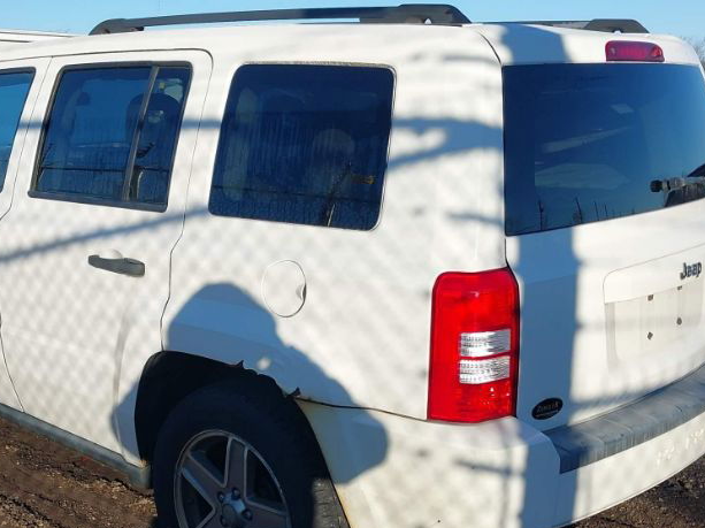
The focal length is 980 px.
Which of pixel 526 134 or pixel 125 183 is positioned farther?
pixel 125 183

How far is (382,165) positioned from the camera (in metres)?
2.83

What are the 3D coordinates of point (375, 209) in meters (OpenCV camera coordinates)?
(0.06, -0.15, 2.82)

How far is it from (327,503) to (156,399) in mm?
851

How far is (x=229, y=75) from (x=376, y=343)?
1.08 meters

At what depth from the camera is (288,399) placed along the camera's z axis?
305 centimetres

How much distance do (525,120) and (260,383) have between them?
1.15m

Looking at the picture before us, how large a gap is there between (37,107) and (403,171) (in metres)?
1.87

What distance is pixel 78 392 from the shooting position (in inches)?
146

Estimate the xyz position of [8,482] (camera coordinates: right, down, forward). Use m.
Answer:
(-1.61, 1.02, 4.43)

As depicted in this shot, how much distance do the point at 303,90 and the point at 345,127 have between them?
9.1 inches

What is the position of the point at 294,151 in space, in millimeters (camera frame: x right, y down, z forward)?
(-180, -349, 3058)

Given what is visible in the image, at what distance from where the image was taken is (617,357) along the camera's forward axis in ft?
10.1

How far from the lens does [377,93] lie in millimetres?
2900

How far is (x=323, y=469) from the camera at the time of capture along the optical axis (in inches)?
118

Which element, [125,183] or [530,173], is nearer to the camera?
[530,173]

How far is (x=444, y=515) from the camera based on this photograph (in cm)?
277

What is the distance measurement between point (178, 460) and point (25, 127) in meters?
1.56

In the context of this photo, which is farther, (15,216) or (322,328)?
(15,216)

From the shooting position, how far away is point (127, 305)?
3425 mm

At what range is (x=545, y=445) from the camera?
108 inches
